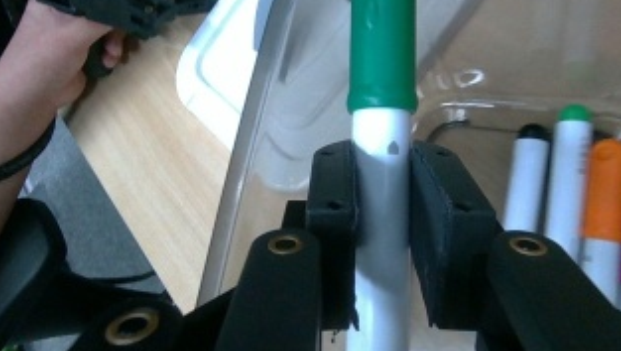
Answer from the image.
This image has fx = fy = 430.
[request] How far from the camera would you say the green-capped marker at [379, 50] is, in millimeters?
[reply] ~93 millimeters
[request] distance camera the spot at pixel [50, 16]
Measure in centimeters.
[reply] ~32.8 centimeters
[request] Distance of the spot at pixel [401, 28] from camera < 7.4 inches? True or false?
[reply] true
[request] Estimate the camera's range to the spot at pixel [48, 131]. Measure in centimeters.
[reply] ~39.4 centimeters
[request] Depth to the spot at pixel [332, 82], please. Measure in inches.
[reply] ~11.0 inches
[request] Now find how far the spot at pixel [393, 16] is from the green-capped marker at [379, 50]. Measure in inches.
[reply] ~0.3 inches
